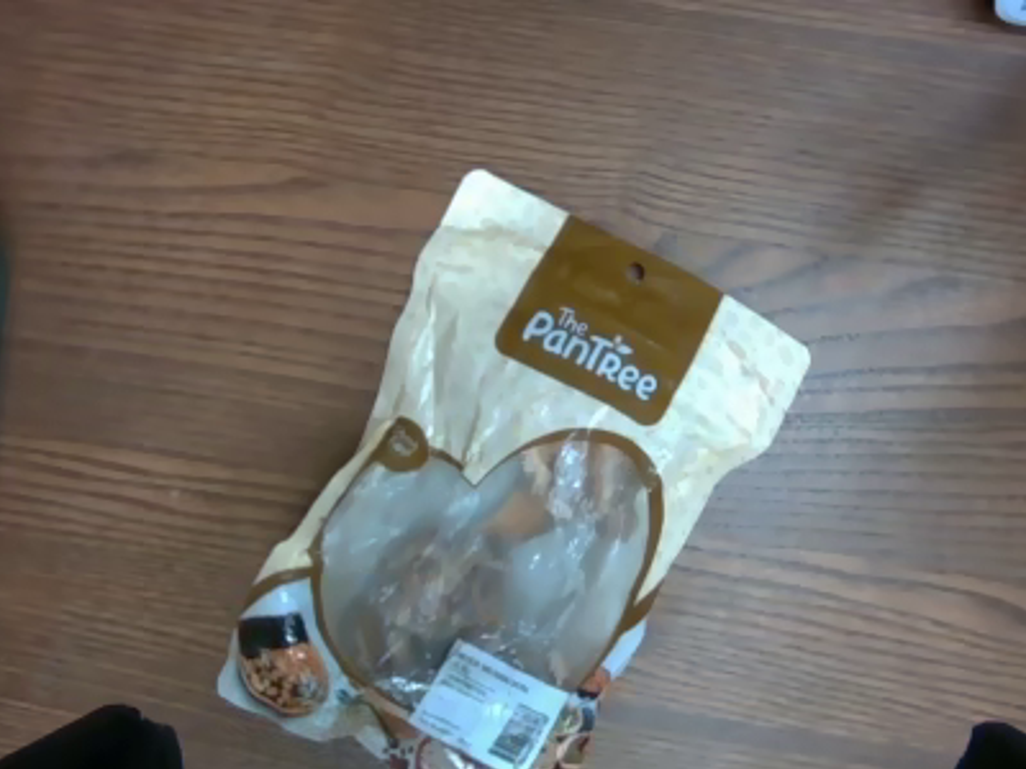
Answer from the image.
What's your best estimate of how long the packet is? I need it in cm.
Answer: 21.9
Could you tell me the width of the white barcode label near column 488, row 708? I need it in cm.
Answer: 4.7
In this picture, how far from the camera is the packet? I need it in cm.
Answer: 30.7
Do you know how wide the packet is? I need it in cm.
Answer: 13.1
